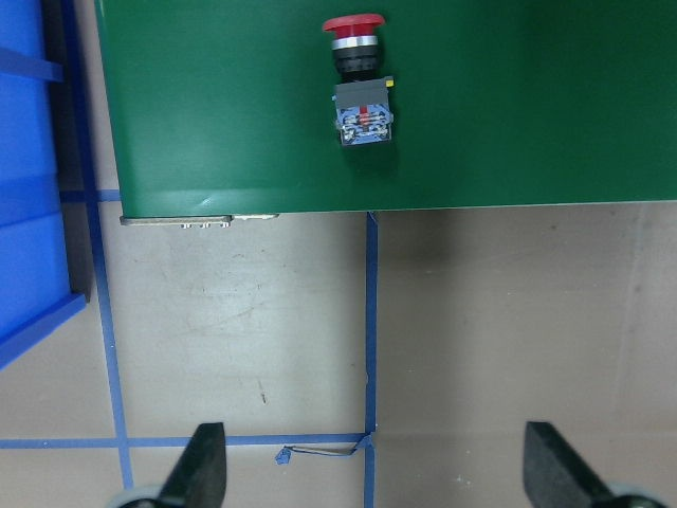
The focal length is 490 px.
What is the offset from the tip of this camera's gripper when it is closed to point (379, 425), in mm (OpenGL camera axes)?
(24, -108, -318)

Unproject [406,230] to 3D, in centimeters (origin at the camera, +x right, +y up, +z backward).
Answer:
(5.8, 2.3, -43.2)

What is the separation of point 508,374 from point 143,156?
371 millimetres

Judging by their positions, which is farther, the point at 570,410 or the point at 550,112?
the point at 570,410

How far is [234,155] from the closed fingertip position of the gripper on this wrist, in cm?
24.1

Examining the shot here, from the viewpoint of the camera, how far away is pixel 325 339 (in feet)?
1.494

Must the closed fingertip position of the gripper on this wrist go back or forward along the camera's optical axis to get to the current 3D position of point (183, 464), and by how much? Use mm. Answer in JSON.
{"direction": "back", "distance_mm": 40}

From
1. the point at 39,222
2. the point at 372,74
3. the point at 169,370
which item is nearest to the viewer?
the point at 372,74

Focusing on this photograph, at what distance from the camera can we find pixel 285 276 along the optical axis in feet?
1.443

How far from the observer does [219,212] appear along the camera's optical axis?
353 mm

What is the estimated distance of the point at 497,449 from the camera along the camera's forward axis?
19.18 inches

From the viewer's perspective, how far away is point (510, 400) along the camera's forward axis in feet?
1.557

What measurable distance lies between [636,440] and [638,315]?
0.134 meters

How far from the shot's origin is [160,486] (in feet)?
1.601

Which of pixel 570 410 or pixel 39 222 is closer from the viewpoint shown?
pixel 39 222

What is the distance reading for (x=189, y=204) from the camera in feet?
1.151

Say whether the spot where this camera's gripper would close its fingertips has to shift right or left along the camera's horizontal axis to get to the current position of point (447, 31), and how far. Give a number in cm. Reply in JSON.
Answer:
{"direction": "right", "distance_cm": 5.9}

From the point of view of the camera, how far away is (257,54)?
0.329m

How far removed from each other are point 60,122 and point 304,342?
27.8 centimetres

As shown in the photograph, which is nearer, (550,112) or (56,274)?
(550,112)

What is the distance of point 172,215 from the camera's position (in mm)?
352

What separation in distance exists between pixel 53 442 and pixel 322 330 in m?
0.285

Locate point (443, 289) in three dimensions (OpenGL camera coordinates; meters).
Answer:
(0.093, -0.030, -0.447)

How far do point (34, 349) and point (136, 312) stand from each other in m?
0.104

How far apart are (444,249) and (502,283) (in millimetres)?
63

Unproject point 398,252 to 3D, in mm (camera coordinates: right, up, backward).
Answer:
(51, 3, -437)

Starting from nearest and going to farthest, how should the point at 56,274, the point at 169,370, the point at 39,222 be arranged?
the point at 39,222
the point at 56,274
the point at 169,370
